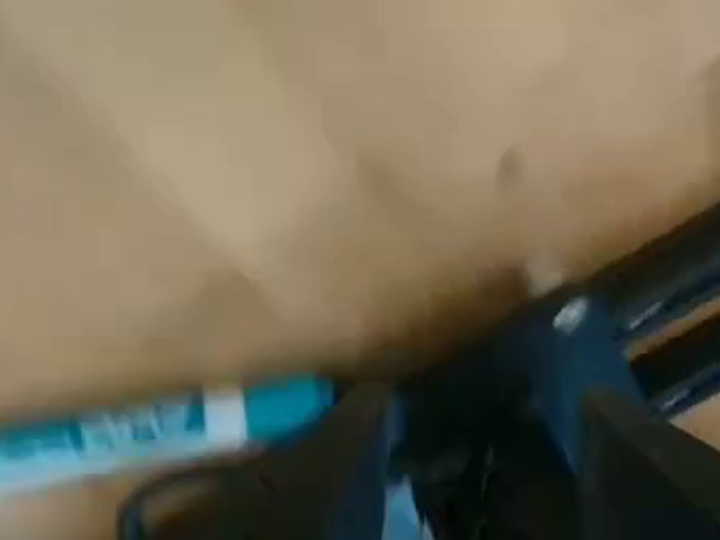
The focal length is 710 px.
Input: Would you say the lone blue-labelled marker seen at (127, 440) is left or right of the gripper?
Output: left
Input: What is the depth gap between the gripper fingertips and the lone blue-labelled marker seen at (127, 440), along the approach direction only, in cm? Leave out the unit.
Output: 9.3
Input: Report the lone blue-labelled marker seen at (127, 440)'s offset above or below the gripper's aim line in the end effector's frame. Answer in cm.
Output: 5.8 down
